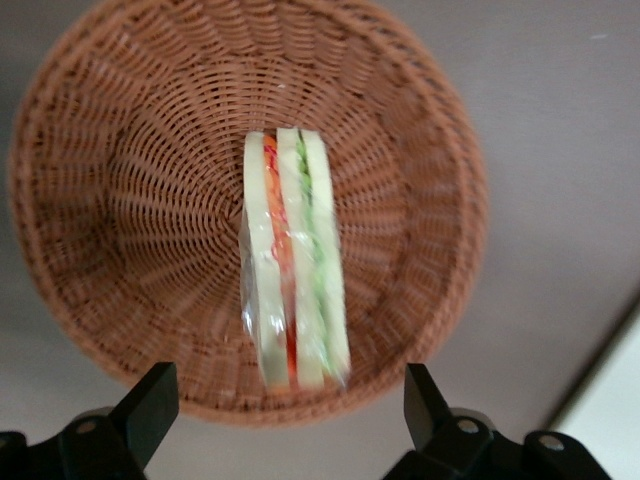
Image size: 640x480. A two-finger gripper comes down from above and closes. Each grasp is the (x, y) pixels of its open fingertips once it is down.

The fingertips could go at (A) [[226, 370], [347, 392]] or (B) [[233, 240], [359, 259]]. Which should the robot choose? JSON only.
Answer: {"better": "B", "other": "slips"}

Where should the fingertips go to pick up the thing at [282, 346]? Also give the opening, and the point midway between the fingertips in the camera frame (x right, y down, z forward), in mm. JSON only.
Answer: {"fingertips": [[237, 251], [359, 250]], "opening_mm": 69, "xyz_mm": [-14, 3, 216]}

